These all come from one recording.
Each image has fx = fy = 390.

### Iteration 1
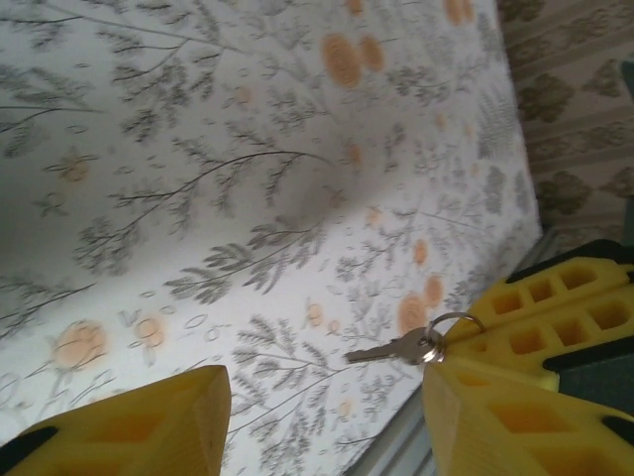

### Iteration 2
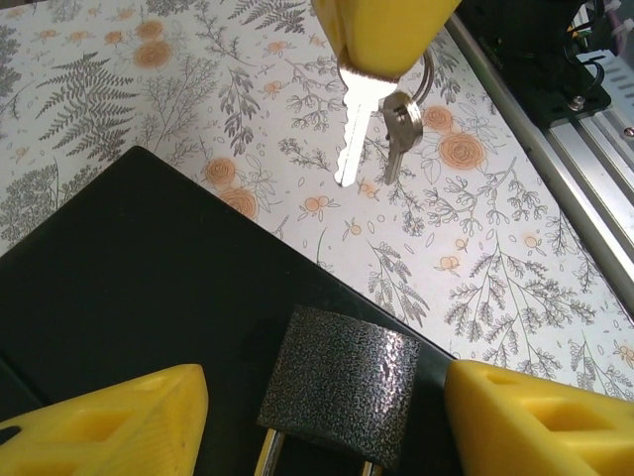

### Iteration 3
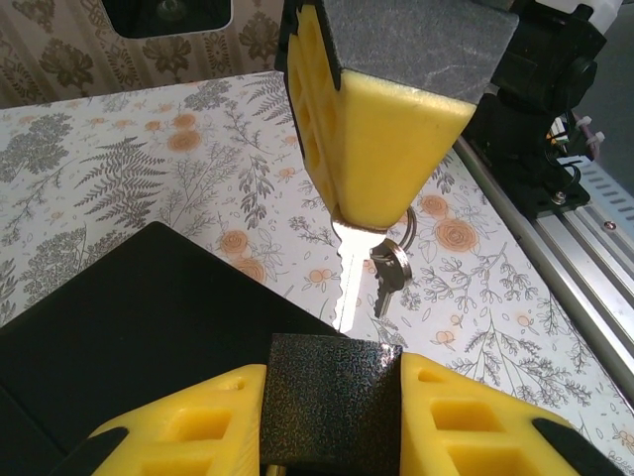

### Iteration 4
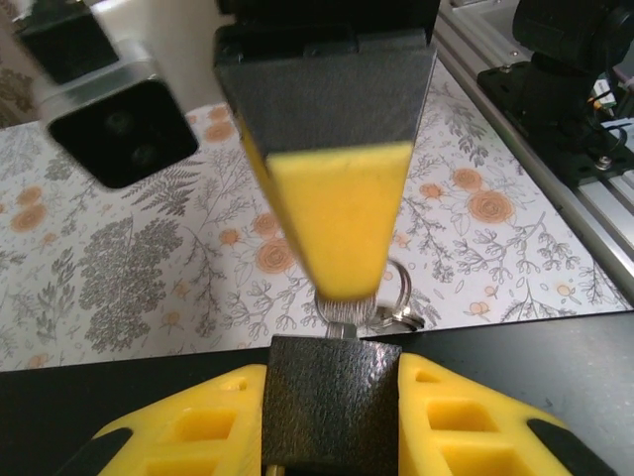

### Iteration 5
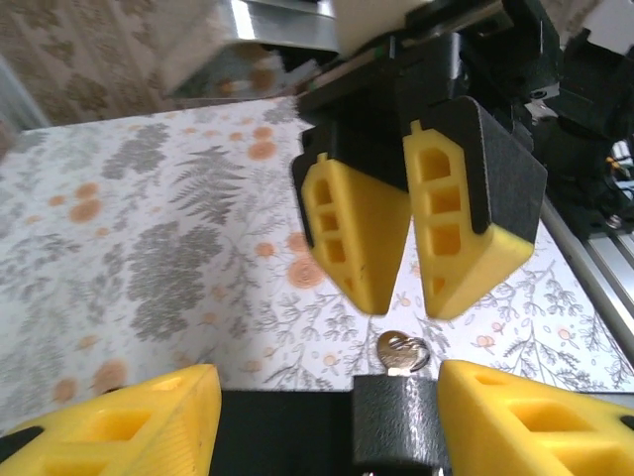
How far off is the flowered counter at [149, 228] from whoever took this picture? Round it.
It's about 18 inches away.
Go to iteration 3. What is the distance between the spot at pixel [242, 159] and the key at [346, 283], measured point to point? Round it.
About 15 inches, straight-line.
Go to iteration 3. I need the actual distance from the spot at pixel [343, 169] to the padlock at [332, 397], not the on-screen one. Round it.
Somewhere around 2 inches.
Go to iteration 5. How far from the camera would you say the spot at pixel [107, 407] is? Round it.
That's 3 inches.
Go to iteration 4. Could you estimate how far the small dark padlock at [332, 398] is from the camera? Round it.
Maybe 3 inches.
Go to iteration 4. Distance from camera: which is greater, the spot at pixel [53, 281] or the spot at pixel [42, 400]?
The spot at pixel [53, 281] is further away.
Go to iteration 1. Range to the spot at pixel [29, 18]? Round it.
Around 6 inches.
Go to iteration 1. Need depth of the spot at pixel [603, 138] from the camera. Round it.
The camera is 20 inches from the spot at pixel [603, 138].
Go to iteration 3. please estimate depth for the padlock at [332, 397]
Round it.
Roughly 3 inches.
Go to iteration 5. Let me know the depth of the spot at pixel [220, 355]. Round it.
Roughly 14 inches.
